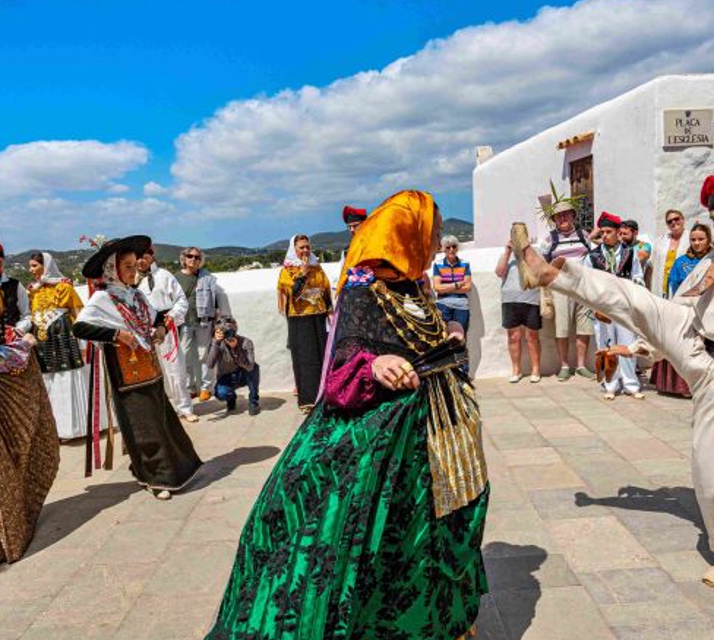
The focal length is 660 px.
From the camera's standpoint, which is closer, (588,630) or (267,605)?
(267,605)

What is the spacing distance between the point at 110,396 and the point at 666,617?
3.87m

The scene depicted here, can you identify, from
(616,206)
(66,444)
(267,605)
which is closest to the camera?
(267,605)

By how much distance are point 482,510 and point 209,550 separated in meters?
2.09

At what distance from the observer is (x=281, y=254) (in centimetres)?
1193

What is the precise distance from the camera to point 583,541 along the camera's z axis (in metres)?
3.57

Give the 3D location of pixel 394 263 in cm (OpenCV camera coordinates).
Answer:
(13, -19, 225)

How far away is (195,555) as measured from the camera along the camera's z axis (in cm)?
374

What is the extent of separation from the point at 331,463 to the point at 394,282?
0.67 metres

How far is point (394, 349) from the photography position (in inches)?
89.0

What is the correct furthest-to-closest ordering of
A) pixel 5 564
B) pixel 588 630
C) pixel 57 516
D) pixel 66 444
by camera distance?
1. pixel 66 444
2. pixel 57 516
3. pixel 5 564
4. pixel 588 630

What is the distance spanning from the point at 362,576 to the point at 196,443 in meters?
4.50

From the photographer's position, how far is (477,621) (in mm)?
2835

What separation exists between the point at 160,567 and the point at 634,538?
2.62 metres

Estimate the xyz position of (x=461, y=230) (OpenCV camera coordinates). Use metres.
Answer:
(3.73, -3.19, 23.52)

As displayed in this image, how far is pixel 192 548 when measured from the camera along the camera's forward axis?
3844 mm

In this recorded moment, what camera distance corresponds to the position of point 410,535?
2.14m

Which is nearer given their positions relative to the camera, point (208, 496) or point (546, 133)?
point (208, 496)

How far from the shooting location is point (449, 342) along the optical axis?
92.8 inches

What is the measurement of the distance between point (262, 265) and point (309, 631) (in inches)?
328

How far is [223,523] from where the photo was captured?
13.8 feet

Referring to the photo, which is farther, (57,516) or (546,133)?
(546,133)

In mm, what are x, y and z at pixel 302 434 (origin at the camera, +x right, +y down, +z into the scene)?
(-193, 407, 2329)
